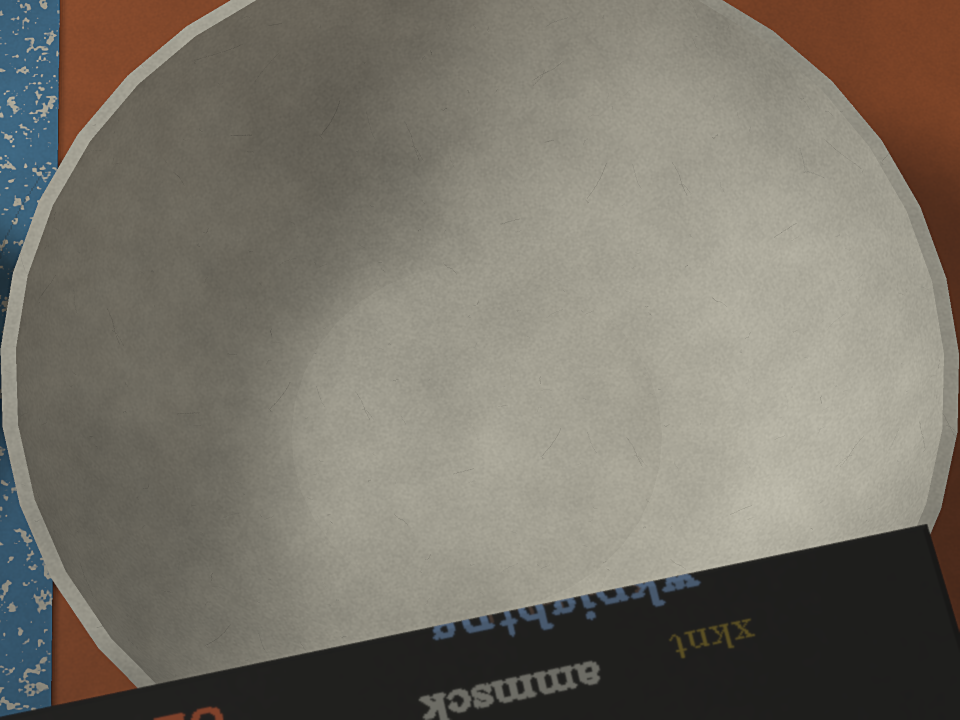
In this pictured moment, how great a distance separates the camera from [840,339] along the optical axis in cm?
58.0

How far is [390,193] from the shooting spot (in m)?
0.608

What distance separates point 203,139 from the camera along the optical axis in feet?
1.931

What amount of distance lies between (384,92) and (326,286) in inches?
1.73

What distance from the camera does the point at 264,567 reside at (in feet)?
1.892

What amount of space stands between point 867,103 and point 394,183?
110mm

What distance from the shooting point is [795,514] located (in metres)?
0.573

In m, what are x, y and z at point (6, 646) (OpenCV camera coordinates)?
(-0.098, 0.059, 0.575)

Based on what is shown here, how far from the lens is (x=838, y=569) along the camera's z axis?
10.84 inches

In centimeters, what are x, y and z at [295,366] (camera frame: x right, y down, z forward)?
(-4.0, 0.1, 59.7)

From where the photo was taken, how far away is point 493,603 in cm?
57.8

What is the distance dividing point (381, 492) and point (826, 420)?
9.5 centimetres

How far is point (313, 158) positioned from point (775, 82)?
10.1 centimetres

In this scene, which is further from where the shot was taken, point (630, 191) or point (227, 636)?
point (630, 191)

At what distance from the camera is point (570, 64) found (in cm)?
60.0

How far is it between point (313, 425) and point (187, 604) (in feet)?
0.176

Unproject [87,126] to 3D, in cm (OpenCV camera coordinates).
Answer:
(-8.0, -4.8, 56.7)

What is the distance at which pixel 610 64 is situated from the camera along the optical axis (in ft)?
1.963

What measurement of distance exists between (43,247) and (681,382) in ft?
0.457
